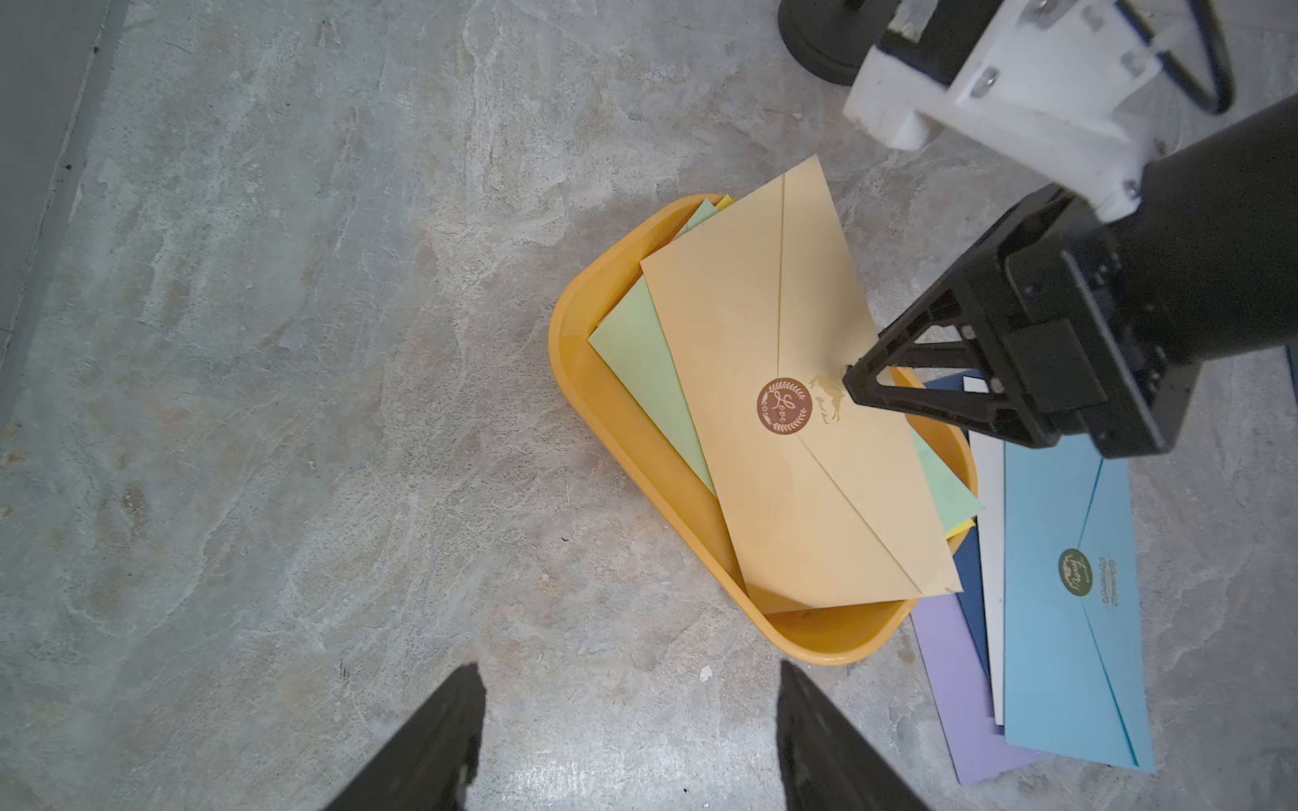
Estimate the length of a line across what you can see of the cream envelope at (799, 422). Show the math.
Actual span ≈ 22.4 cm
Edge pixels: (728, 209), (860, 602)
Span in pixels = √((860 − 728)² + (602 − 209)²) = 415 px
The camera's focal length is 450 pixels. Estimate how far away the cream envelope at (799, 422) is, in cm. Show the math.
Depth = focal length × actual span / span in pixels = 450 × 22.4 / 415 = 24.3 cm
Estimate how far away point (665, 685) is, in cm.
27.3
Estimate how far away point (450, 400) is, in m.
0.291
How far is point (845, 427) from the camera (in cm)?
24.9
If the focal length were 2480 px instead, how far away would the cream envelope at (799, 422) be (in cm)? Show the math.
Depth = focal length × actual span / span in pixels = 2480 × 22.4 / 415 = 133.9 cm
